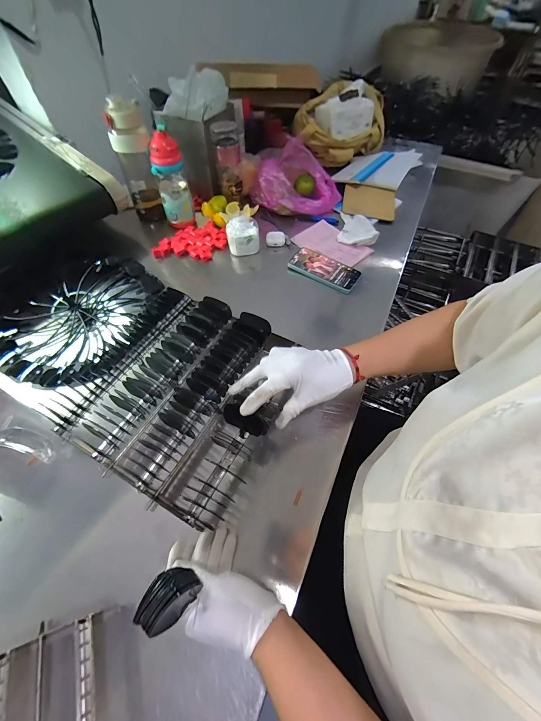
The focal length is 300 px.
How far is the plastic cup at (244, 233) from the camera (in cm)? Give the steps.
Edges: (242, 214), (242, 257)
Real size ≈ 10.4 cm
Size in pixels = 257 − 214 = 43 px
Depth = focal length × real size / size in pixels = 300 × 10.4 / 43 = 72.6 cm
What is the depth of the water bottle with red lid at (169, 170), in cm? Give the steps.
Edges: (157, 124), (182, 228)
Real size ≈ 26.5 cm
Size in pixels = √((182 − 157)² + (228 − 124)²) = 107 px
Depth = focal length × real size / size in pixels = 300 × 26.5 / 107 = 74.3 cm
